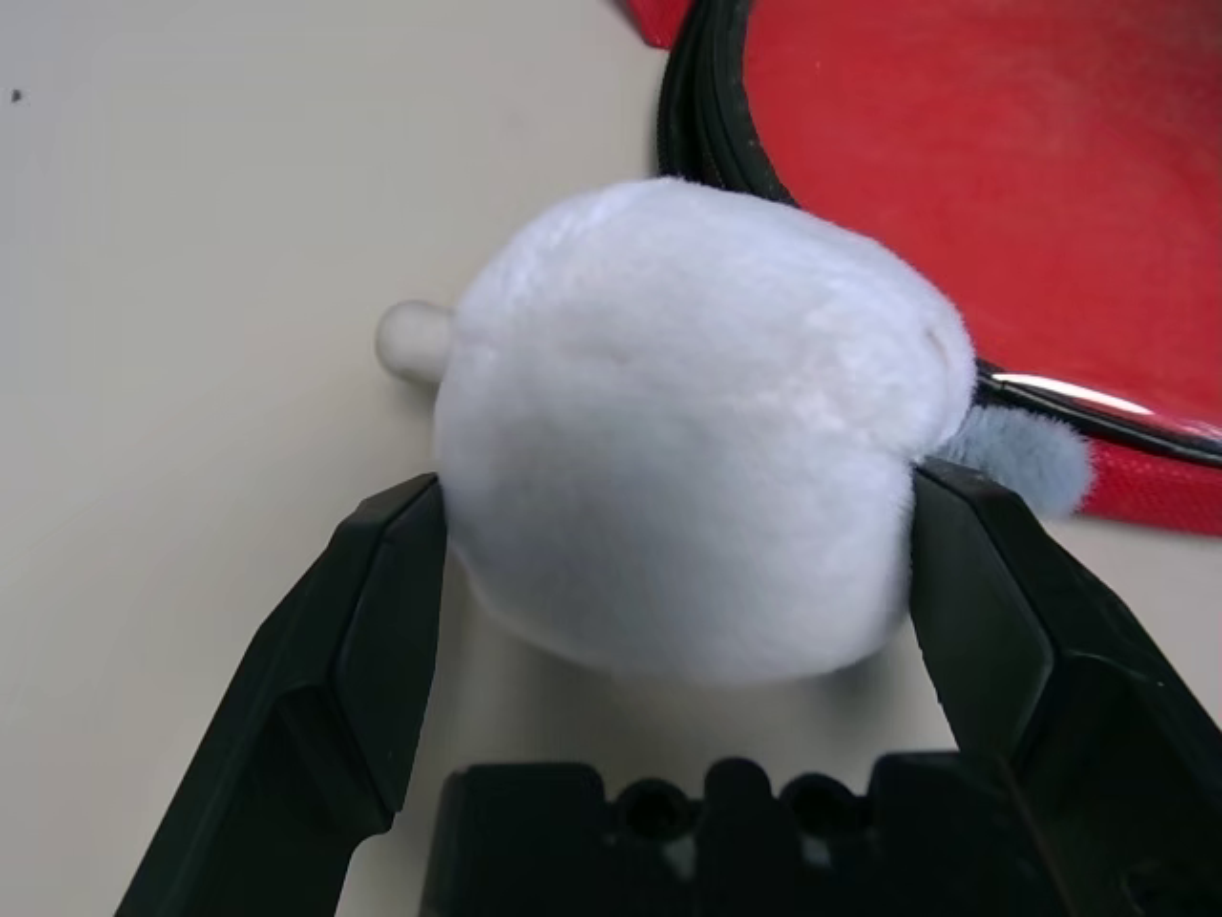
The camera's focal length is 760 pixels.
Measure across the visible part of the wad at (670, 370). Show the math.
Actual size ≈ 7.9 cm
Endpoints: (553, 207), (873, 650)
Apparent size = √((873 - 553)² + (650 - 207)²) = 546 px
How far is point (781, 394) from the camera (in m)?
0.10
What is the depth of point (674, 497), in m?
0.10
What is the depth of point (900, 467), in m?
0.10
